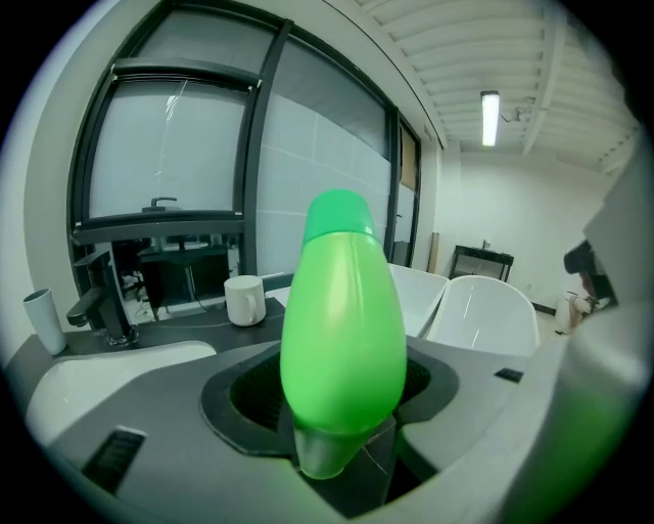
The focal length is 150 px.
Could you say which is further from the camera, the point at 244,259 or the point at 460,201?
the point at 460,201

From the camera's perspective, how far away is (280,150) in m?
0.81

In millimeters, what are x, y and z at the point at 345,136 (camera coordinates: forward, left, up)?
(1105, -149, 1047)

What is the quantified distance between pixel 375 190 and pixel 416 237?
1.38 metres

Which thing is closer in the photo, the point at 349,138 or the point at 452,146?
the point at 349,138

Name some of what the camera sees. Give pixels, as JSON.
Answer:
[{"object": "bottle", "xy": [343, 329]}]

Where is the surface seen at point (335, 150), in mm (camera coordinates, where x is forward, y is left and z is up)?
(1076, -58, 862)

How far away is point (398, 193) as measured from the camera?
5.729ft

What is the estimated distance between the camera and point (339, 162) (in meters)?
1.13

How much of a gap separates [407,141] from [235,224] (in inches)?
97.28

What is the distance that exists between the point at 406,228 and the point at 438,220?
0.77 meters

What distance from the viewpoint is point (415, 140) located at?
195.9 centimetres

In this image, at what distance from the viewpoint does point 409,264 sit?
2541mm

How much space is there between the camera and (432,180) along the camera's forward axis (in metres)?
2.06

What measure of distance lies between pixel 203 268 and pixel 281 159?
778 mm

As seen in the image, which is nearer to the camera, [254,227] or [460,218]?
[254,227]

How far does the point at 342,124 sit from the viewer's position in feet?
3.48

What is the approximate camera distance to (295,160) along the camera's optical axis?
2.930ft
